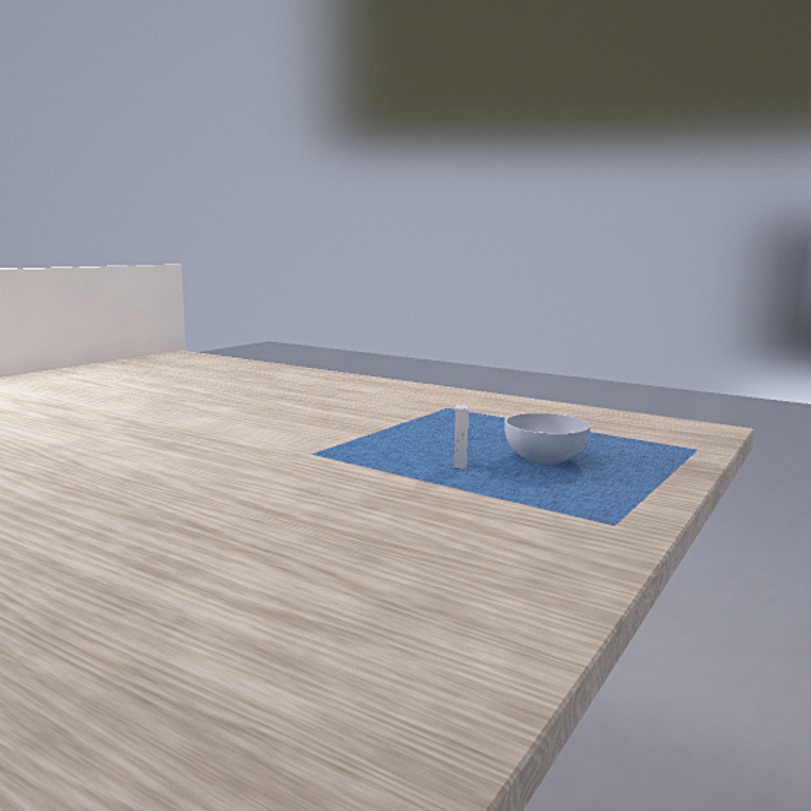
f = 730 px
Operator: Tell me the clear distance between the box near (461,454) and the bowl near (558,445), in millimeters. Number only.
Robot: 43
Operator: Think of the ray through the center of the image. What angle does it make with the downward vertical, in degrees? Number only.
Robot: 77
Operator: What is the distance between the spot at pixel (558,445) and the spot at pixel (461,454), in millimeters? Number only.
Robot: 100
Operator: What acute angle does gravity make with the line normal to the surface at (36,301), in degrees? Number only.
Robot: 90
